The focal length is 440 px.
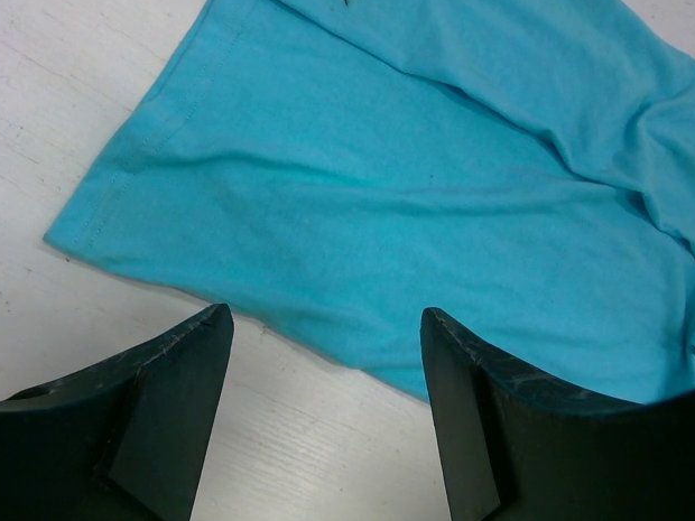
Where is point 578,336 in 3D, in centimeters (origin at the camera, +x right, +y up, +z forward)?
(14.5, -4.8, 27.5)

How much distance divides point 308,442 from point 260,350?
0.178ft

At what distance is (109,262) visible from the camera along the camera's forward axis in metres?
0.204

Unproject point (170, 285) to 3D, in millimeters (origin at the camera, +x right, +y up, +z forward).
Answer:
(-85, -12, 211)

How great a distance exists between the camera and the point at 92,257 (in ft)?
0.663

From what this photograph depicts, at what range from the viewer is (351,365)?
0.759ft

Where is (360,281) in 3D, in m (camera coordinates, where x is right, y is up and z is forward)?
(0.007, -0.012, 0.238)

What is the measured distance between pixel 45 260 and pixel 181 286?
61mm

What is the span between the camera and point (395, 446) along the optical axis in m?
0.239

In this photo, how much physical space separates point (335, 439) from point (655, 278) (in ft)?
0.774

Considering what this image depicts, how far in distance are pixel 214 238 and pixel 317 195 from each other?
58 mm

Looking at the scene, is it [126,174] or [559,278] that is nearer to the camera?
[126,174]

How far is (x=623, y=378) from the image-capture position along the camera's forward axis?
0.283 metres

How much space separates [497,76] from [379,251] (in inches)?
5.19

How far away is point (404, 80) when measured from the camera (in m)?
0.253

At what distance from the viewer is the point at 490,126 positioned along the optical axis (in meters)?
0.266

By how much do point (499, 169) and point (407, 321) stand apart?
4.23 inches

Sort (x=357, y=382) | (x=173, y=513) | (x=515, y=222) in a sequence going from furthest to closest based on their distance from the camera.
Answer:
(x=515, y=222) → (x=357, y=382) → (x=173, y=513)

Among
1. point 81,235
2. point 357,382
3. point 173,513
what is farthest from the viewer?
point 357,382

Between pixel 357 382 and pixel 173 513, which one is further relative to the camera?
pixel 357 382

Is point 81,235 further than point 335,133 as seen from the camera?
No

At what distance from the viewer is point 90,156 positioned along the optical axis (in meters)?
0.206

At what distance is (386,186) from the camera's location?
24.6 centimetres
